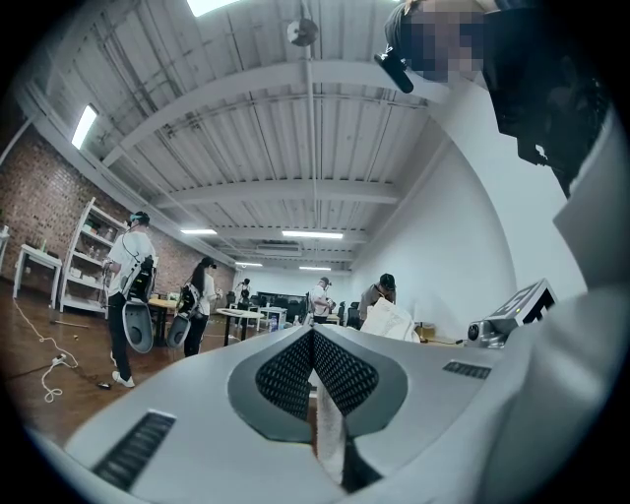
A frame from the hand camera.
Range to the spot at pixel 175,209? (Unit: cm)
I'd estimate 295.5 cm.
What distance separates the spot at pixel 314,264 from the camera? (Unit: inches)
I'd estimate 200.0 in.
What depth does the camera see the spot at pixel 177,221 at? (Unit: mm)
I'd estimate 3530 mm.
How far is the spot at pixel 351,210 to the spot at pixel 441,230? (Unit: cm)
My estimate is 183.0 cm.
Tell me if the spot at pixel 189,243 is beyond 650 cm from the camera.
No
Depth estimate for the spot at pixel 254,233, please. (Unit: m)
I'd say 3.863 m.
